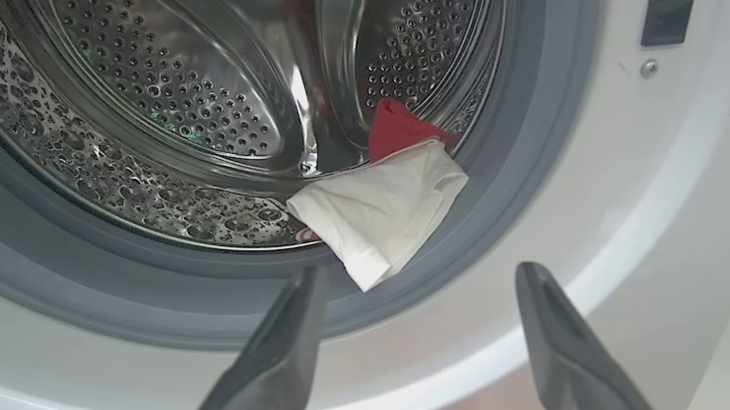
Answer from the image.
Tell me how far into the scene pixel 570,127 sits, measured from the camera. about 9.6 in
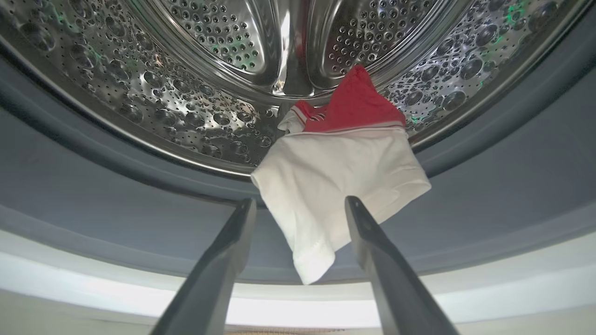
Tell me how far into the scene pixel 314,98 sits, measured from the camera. about 16.5 in
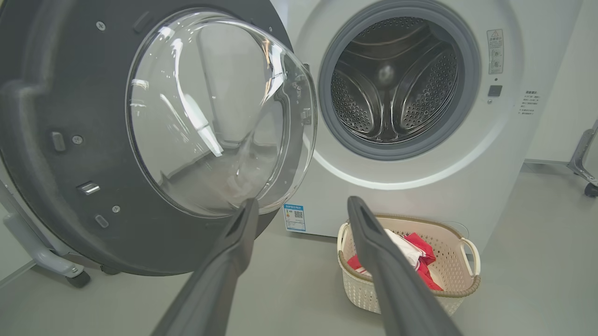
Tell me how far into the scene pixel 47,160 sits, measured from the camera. about 6.7 in
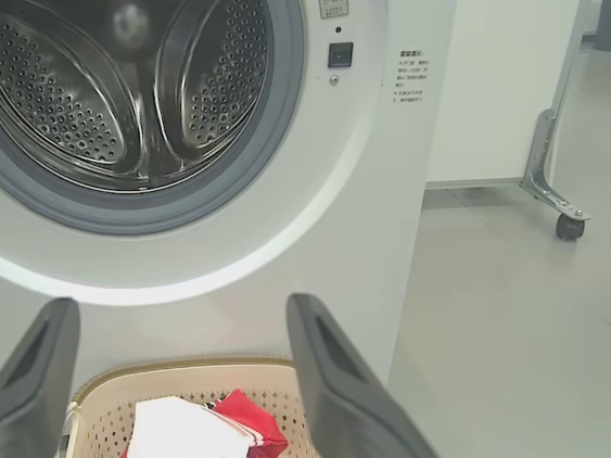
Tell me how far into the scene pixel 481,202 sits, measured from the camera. about 58.2 in
